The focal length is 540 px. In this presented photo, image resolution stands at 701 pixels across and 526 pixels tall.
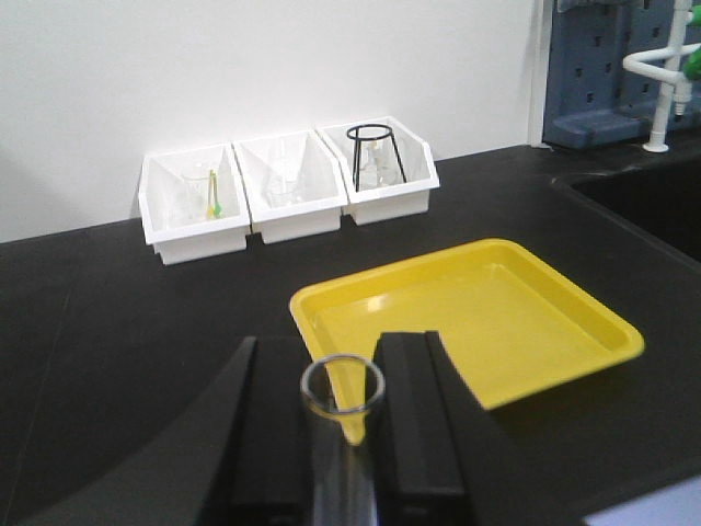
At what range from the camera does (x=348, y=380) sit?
0.117 metres

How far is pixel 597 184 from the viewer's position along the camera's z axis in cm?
99.2

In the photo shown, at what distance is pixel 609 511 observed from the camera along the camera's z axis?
1.482 feet

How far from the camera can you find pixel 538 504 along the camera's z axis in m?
0.072

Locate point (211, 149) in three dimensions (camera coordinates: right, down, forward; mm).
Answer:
(-234, -165, 987)

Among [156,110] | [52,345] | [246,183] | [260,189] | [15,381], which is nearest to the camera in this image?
[15,381]

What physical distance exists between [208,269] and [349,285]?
0.815 feet

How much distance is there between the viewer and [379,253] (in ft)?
2.710

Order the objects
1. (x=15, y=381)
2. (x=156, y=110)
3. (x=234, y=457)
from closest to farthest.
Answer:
(x=234, y=457) → (x=15, y=381) → (x=156, y=110)

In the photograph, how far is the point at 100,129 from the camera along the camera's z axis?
3.051ft

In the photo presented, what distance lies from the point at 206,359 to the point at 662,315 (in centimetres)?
54.4

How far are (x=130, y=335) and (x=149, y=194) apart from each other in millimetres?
244

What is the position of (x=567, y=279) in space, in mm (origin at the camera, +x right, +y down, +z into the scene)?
(279, 49, 668)

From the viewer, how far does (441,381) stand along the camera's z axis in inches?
4.05

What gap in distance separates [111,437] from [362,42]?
0.760 m

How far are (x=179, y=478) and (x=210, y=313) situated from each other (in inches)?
26.55

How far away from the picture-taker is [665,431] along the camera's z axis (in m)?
0.507

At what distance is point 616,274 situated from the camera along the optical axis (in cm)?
72.8

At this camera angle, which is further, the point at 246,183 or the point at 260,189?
the point at 260,189

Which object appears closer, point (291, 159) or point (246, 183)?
point (246, 183)

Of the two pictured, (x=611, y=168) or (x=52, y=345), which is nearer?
(x=52, y=345)

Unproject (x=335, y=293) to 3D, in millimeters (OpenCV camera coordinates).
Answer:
(-6, 69, 700)

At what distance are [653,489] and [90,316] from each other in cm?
68.0
